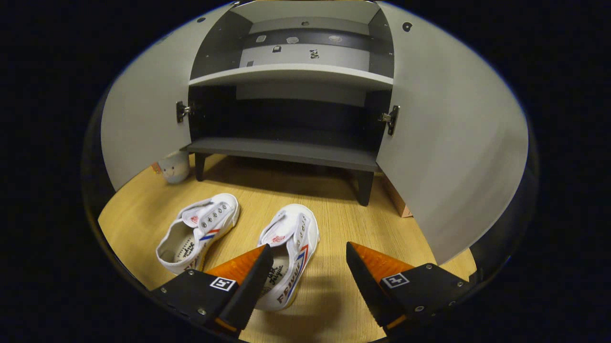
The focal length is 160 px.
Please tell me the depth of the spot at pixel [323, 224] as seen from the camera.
287 millimetres
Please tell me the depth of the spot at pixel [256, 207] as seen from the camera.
311 millimetres
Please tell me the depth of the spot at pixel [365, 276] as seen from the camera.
82 millimetres
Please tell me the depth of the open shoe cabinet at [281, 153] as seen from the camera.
302 millimetres
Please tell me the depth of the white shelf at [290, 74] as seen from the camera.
260 millimetres
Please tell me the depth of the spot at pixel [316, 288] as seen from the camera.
166 millimetres
